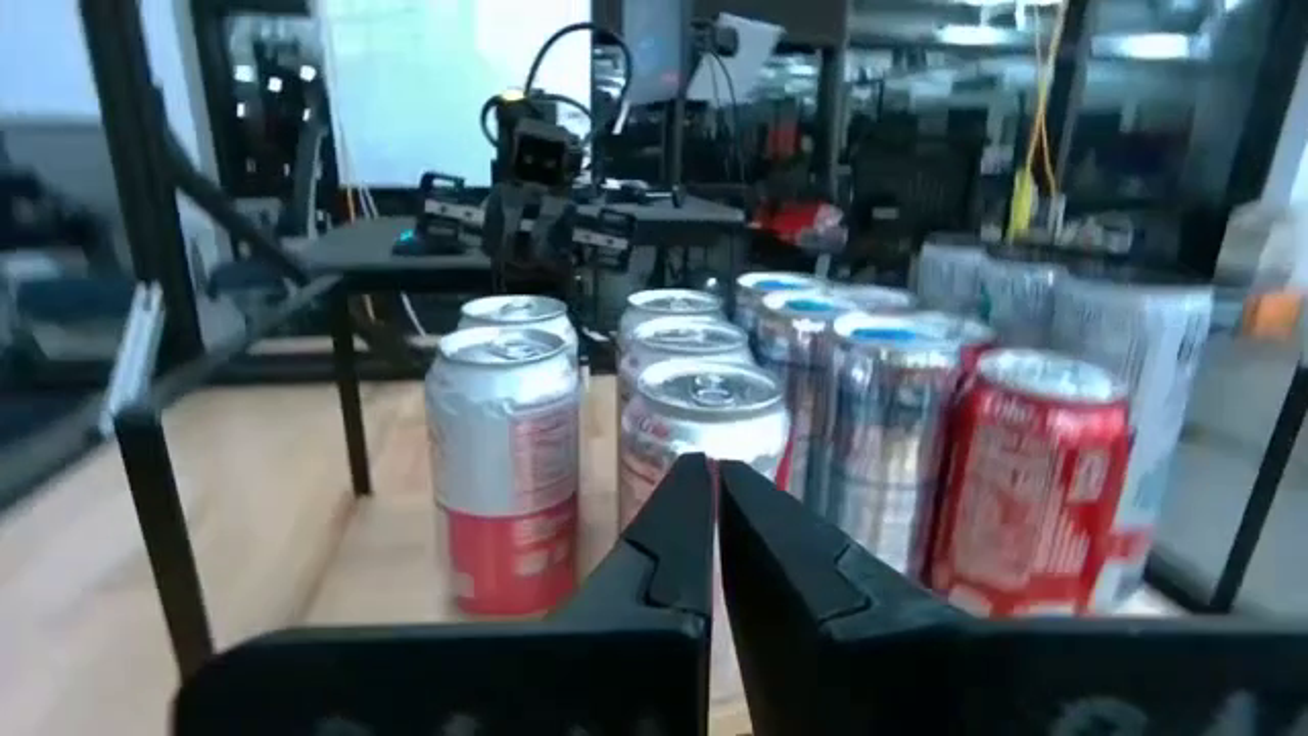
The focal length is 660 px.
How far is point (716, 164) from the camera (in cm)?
358.6
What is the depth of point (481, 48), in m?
3.064
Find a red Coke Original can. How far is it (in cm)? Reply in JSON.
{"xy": [1029, 559], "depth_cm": 25.5}
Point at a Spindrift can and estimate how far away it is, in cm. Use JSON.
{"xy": [896, 358], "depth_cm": 25.4}
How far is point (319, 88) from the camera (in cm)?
303.6
